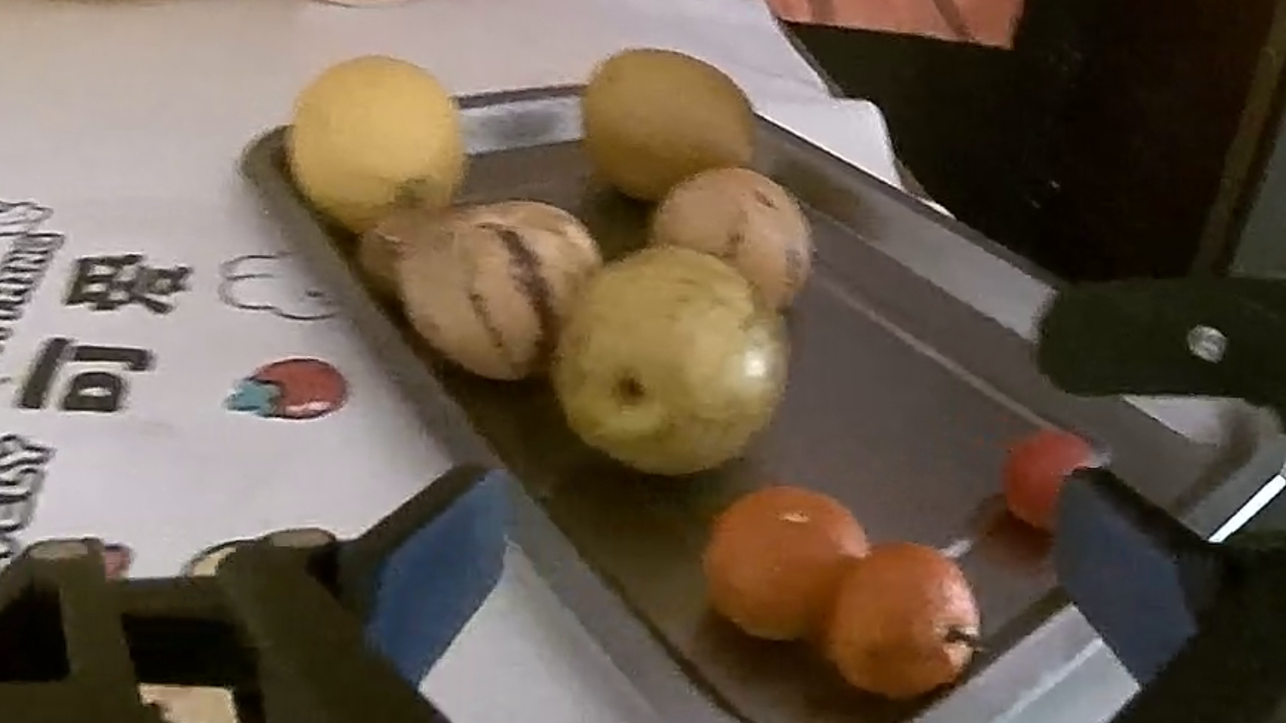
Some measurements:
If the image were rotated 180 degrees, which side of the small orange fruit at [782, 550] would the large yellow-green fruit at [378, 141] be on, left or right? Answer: right
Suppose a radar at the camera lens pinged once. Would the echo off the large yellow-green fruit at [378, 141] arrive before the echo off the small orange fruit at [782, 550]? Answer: no
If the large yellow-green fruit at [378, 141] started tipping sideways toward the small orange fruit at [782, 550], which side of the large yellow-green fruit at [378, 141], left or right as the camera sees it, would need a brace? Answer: right
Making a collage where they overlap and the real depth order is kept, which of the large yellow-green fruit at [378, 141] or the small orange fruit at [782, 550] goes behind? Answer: the large yellow-green fruit
